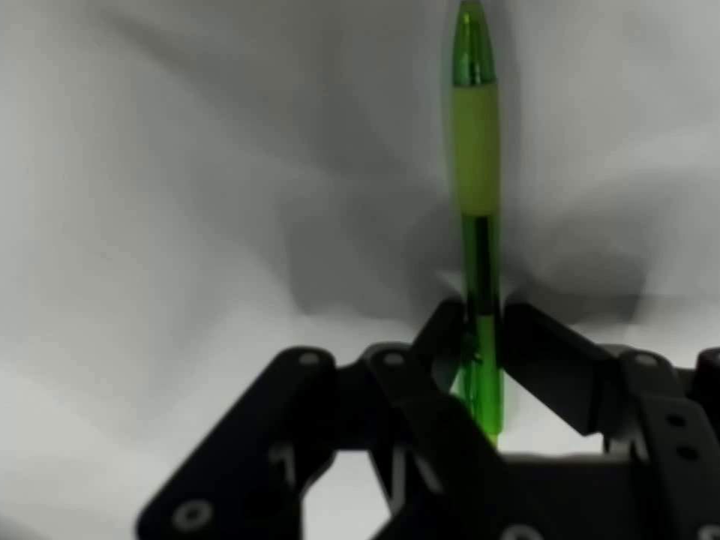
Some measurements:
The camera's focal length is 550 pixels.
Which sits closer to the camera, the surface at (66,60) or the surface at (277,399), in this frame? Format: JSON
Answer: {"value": "surface at (277,399)"}
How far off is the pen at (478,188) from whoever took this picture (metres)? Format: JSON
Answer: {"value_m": 0.139}
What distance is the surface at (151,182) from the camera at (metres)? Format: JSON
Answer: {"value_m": 0.149}
